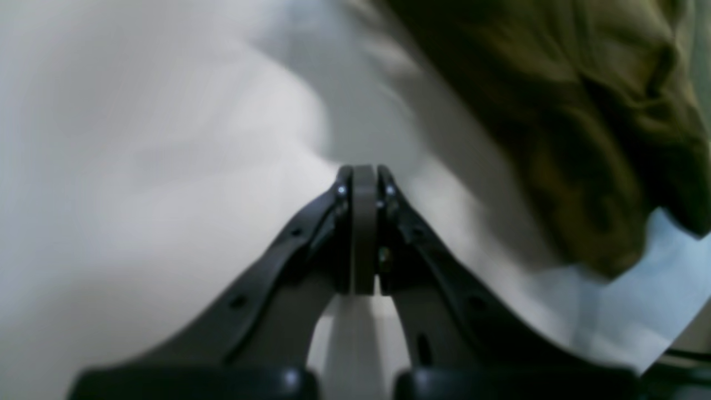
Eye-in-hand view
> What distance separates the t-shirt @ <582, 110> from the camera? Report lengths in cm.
Roughly 13.0 cm from the viewpoint.
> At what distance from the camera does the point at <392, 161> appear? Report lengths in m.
Approximately 0.136 m.
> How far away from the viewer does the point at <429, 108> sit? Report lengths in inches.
It's 5.6 in away.
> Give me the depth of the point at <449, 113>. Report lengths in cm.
Depth: 14.5 cm.
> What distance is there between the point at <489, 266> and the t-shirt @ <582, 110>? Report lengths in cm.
roughly 8.0 cm
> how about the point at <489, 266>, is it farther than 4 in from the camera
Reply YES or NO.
YES
